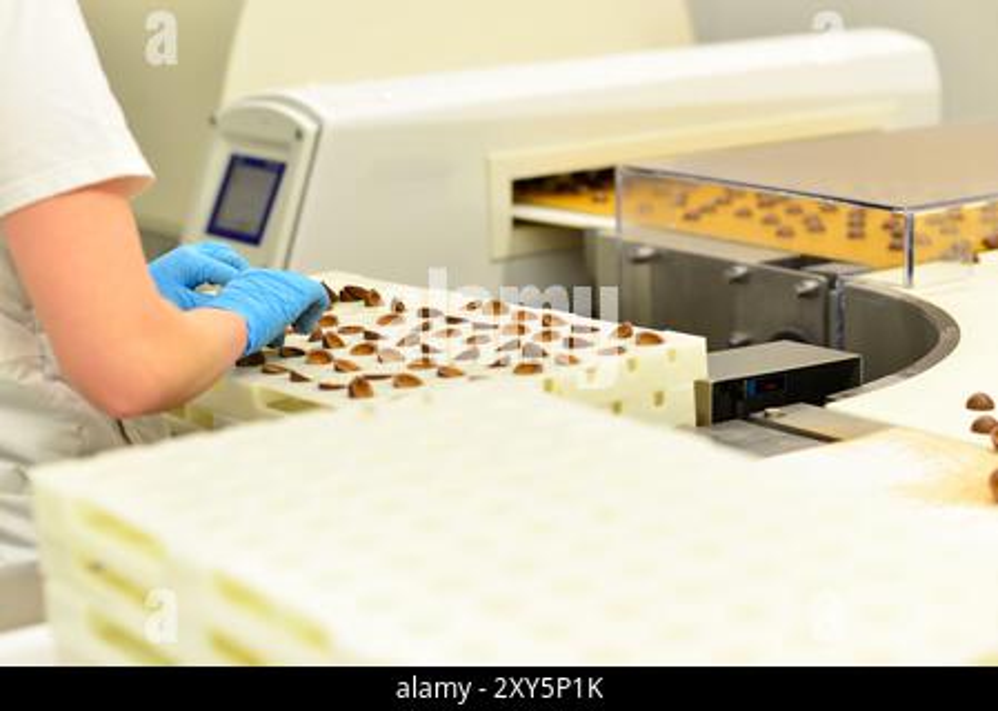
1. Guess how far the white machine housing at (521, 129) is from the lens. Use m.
4.158 metres
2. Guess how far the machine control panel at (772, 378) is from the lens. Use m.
2.913 metres
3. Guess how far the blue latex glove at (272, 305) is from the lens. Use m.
2.718 metres
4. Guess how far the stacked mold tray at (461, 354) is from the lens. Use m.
2.744 metres
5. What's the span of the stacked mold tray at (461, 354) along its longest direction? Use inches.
21.4 inches
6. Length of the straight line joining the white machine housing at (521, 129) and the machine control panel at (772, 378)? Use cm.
133.7 centimetres
